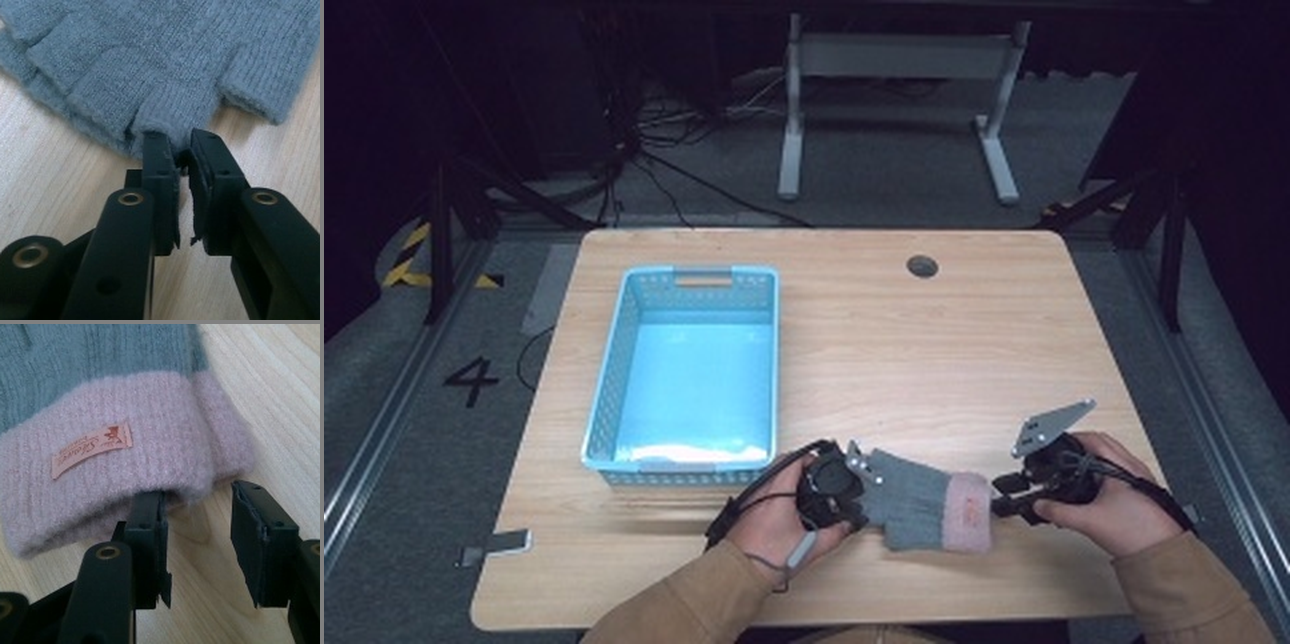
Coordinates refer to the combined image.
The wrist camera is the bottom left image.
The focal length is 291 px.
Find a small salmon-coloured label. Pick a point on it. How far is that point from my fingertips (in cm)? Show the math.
Where the fingertips would meet: pixel (195, 501), depth ~ 11.2 cm
Small salmon-coloured label: pixel (92, 451), depth ~ 11.1 cm
Ahead = object depth - fingertip depth = 11.1 - 11.2 = -0.1 cm
Right of the fingertips ~ -4.0 cm
Down from the fingertips ~ -1.9 cm
Distance = sqrt(ahead**2 + right**2 + down**2) = sqrt((-0.1)**2 + (-4.0)**2 + (-1.9)**2) = 4.4 cm
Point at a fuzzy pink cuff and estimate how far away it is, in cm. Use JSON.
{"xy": [111, 451], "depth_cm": 11.0}
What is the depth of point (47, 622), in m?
0.062
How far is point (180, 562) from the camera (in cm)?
12.9
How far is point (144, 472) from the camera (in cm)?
9.9
